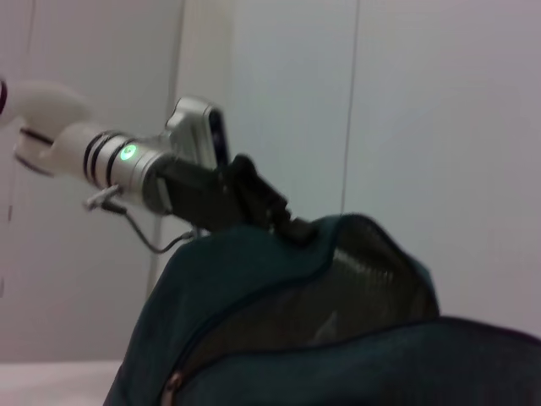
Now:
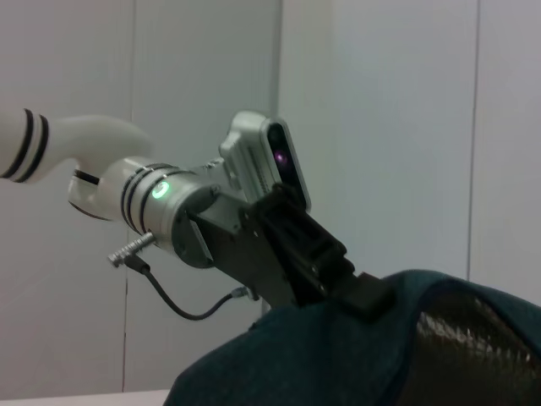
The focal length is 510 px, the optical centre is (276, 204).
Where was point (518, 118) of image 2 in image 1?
[385, 127]
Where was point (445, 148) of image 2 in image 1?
[329, 150]
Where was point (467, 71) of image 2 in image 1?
[350, 89]
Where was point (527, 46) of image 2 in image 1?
[395, 72]
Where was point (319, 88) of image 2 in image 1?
[222, 94]
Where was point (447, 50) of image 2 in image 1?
[335, 71]
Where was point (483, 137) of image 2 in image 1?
[359, 141]
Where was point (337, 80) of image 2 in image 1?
[240, 89]
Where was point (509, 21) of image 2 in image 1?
[383, 52]
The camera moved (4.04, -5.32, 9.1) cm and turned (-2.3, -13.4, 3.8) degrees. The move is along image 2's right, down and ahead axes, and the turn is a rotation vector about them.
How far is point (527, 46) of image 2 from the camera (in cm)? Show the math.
In image 1: (395, 72)
Lens distortion: small
With the camera's turn undone = (395, 72) rotated by (2.3, 13.4, -3.8) degrees = (522, 25)
Shift in y = 25 − 46 = -21 px
Pixels from centre = 25 − 204 = -179 px
Depth = (focal length × move down − pixels from centre × move ahead) / shift = (510 × (-5.32) − (-179) × 9.1) / (-21) = (-2713.2 − (-1628.9)) / (-21) = -1084.3 / (-21) = 51.6 cm
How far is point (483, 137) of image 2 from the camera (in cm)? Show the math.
In image 1: (359, 141)
Lens distortion: small
With the camera's turn undone = (359, 141) rotated by (2.3, 13.4, -3.8) degrees = (484, 105)
Shift in y = 105 − 137 = -32 px
Pixels from centre = 105 − 204 = -99 px
Depth = (focal length × move down − pixels from centre × move ahead) / shift = (510 × (-5.32) − (-99) × 9.1) / (-32) = (-2713.2 − (-900.9)) / (-32) = -1812.3 / (-32) = 56.6 cm
